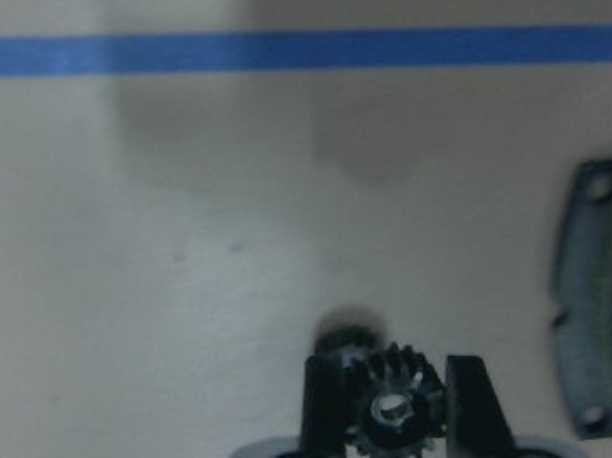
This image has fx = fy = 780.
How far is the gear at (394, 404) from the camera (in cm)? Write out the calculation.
True size ≈ 1.6 cm
Edges: (356, 404), (445, 404)
Apparent size = 445 - 356 = 89 px
Distance from the camera = focal length * true size / apparent size = 780 * 1.6 / 89 = 14.0 cm
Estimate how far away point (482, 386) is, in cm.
13.8
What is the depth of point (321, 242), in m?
0.210
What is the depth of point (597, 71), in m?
0.201
